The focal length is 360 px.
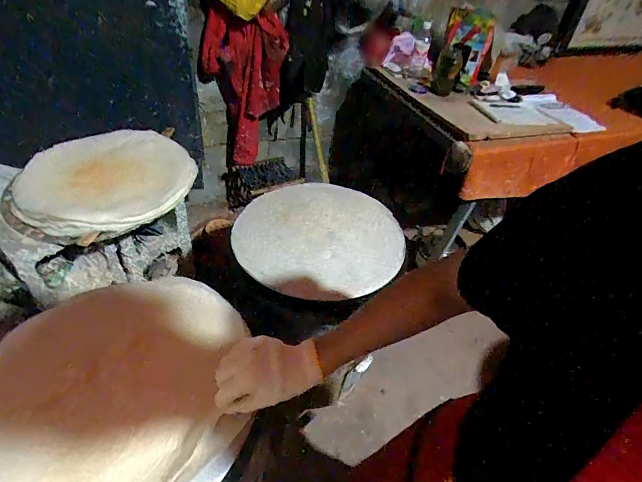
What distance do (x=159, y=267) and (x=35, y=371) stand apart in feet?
1.796

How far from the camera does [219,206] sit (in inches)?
85.93

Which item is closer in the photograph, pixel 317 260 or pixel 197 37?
pixel 317 260

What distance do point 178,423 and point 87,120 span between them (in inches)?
59.51

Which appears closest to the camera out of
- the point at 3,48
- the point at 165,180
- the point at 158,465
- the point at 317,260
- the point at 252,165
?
the point at 158,465

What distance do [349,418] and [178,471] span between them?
1004 millimetres

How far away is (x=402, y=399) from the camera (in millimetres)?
1389

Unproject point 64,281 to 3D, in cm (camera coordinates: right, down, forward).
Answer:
(-60.4, 9.6, 84.4)

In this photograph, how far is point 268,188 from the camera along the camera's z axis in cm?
190.5

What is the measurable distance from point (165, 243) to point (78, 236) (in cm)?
28.8

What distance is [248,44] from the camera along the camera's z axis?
1.381m

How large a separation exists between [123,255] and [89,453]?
58.4 cm

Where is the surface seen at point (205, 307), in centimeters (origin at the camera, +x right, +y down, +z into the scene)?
(-19.3, 11.0, 59.7)

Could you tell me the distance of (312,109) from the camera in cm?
171.3

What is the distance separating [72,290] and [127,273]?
13.3 centimetres

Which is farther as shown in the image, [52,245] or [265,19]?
[265,19]

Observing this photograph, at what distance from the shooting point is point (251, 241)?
0.738 meters

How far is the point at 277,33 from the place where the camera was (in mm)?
1466

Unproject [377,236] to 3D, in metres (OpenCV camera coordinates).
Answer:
(0.127, -0.011, 0.814)

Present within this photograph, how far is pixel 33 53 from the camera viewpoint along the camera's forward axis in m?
1.275

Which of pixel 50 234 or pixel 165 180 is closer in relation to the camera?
pixel 50 234

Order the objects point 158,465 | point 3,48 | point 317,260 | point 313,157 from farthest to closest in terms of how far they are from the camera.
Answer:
point 313,157 > point 3,48 > point 317,260 > point 158,465

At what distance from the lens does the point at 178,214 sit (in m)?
1.003
